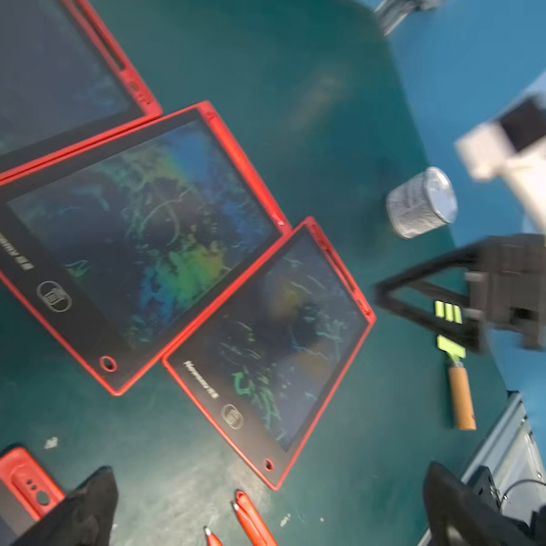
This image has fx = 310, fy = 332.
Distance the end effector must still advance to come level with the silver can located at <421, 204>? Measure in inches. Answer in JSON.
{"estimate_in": 13.3}
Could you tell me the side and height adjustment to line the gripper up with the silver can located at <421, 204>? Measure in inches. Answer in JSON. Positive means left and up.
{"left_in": -7.6, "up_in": 0.4}
